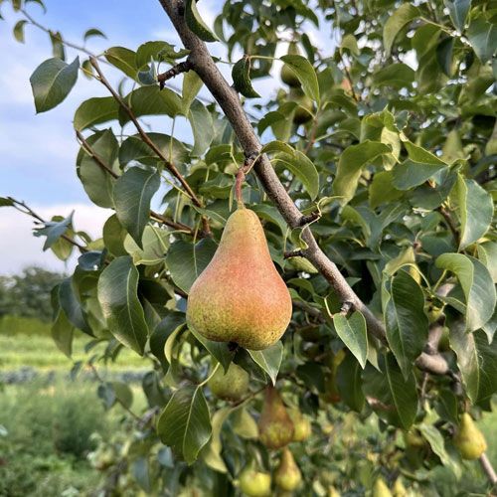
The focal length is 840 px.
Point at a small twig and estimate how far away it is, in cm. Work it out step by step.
Position in the image: (145, 136)
Edges: (89, 59), (201, 206)
Size in the image = sqrt((201 - 89)**2 + (206 - 59)**2) = 185 px
Physical size ~ 14.6 cm
Depth = focal length * physical size / size in the image = 840 * 14.6 / 185 = 66.3 cm
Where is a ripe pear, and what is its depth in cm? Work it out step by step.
Position in the image: (241, 289)
Edges: (240, 345), (243, 207)
Size in the image = sqrt((243 - 240)**2 + (345 - 207)**2) = 138 px
Physical size ~ 8.8 cm
Depth = focal length * physical size / size in the image = 840 * 8.8 / 138 = 53.6 cm
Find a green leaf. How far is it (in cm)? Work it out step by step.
Position in the image: (405, 319)
Edges: (402, 270), (407, 378)
Size in the image = sqrt((407 - 402)**2 + (378 - 270)**2) = 108 px
Physical size ~ 8.1 cm
Depth = focal length * physical size / size in the image = 840 * 8.1 / 108 = 63.0 cm
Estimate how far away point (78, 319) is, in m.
0.722
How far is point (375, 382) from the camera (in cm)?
75.6
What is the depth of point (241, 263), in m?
0.548
